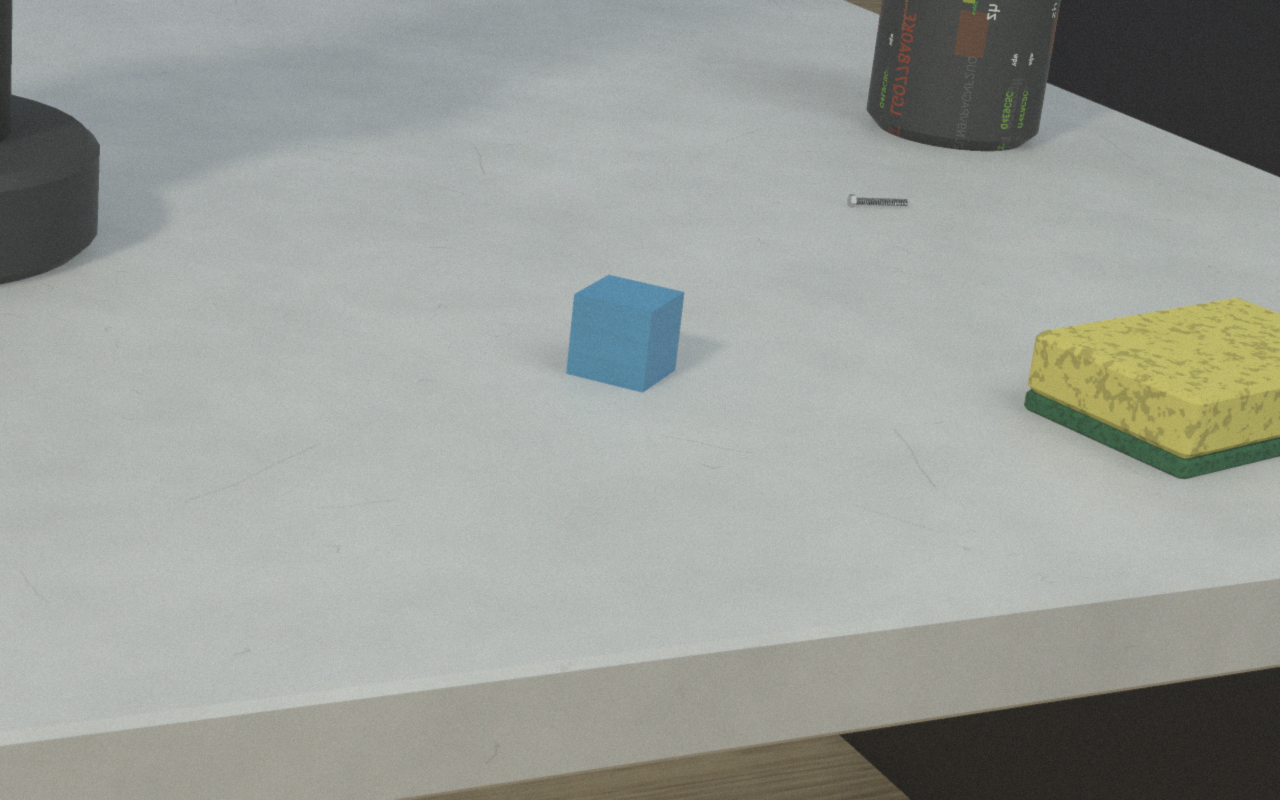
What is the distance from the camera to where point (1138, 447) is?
679mm

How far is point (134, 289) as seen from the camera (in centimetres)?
73.0

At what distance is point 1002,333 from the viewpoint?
783mm

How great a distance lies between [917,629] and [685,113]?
1.681 feet

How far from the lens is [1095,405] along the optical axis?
0.690 m

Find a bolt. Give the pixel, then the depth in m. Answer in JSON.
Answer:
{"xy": [875, 201], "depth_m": 0.919}

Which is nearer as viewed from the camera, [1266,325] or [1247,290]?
[1266,325]

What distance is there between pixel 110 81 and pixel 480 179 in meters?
0.188

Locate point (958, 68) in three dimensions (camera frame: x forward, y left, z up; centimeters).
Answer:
(101.2, -13.8, 14.3)

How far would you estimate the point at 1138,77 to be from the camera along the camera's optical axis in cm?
159.7

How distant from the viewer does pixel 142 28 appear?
1.085 metres

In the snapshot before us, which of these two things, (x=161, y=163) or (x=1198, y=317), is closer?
(x=1198, y=317)

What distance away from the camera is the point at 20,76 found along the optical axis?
0.974m

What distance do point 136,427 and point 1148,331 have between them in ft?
1.002

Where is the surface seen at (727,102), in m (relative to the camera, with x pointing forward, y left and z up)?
(1.069, -0.040, 0.136)

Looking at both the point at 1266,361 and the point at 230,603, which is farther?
the point at 1266,361

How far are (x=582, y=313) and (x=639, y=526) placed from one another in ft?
0.369

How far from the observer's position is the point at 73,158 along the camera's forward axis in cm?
73.8
